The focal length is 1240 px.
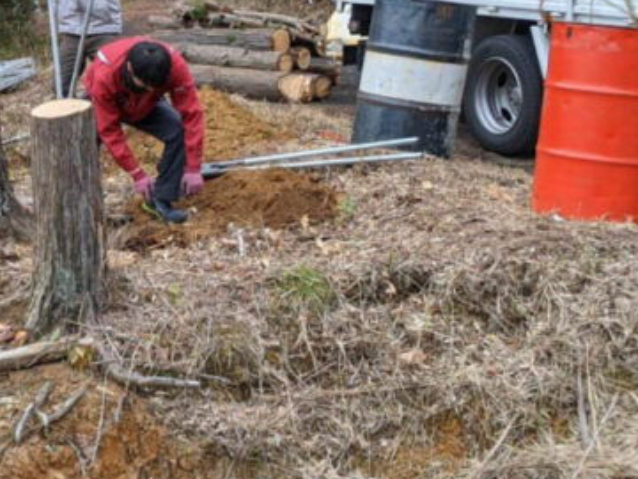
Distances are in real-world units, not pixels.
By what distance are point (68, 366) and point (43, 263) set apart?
438 mm

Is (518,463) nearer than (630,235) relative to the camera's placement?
Yes

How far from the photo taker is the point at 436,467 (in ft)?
15.5

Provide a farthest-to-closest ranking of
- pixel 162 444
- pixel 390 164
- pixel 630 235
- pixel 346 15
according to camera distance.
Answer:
1. pixel 346 15
2. pixel 390 164
3. pixel 630 235
4. pixel 162 444

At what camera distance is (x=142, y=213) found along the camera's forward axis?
6560mm

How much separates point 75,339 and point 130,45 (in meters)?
1.94

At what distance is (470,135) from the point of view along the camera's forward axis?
9663mm

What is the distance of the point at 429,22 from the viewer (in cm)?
778

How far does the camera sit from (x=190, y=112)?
20.5 feet

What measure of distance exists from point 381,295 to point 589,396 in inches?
36.7

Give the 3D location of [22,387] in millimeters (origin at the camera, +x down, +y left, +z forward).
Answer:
(554, 1099, 4525)

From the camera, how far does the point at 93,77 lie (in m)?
6.20

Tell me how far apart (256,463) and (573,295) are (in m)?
1.56

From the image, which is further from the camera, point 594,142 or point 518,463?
point 594,142

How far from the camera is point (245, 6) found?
1521 cm

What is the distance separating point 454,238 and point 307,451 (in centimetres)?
156

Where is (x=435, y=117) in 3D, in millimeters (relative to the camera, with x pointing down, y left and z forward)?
(-758, -705, 7869)

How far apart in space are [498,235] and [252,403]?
163 centimetres

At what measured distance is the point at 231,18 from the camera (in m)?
13.9

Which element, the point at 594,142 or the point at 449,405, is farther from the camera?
the point at 594,142

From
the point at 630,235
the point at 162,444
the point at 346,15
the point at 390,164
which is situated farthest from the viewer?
the point at 346,15

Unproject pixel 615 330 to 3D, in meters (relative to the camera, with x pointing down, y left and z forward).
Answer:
(0.35, -1.13, 5.07)

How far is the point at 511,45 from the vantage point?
870 centimetres
